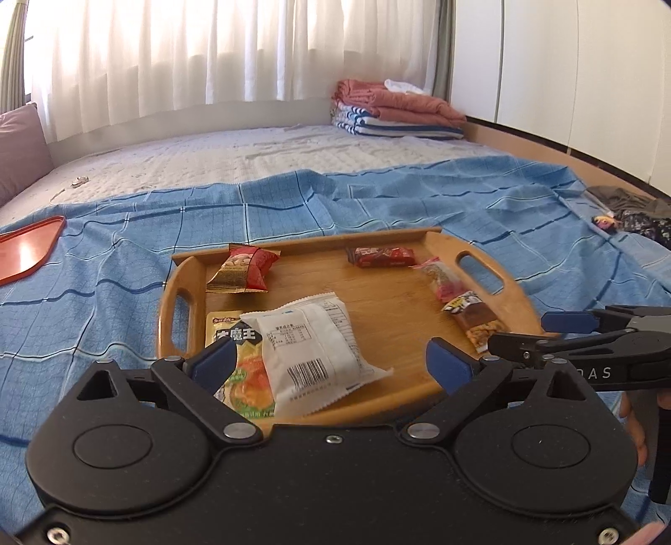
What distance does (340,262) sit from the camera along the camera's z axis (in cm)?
38.2

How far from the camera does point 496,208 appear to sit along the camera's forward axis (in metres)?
0.539

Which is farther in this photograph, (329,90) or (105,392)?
(329,90)

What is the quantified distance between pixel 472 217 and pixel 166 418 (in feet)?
1.776

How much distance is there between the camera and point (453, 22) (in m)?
1.244

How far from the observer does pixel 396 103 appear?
1.170 metres

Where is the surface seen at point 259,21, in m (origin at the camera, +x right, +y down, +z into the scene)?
(-0.348, -1.136, 1.106)

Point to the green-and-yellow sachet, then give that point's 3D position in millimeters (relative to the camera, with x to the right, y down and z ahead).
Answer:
(252,381), at (-62, 89, 223)

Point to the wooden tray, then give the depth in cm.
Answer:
[420,336], 28.3 cm

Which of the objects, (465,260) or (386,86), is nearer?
(465,260)

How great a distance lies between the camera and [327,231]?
18.01 inches

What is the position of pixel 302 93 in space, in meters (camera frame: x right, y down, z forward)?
(-0.155, -0.836, 1.366)

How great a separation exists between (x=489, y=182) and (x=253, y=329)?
732mm

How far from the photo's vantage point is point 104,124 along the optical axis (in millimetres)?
1089

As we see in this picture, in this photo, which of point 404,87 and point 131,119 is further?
point 404,87

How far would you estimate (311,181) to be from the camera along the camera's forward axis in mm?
571

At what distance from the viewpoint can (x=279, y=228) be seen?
462mm

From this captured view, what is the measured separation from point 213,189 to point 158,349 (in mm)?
441

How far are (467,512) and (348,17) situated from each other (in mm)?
1803
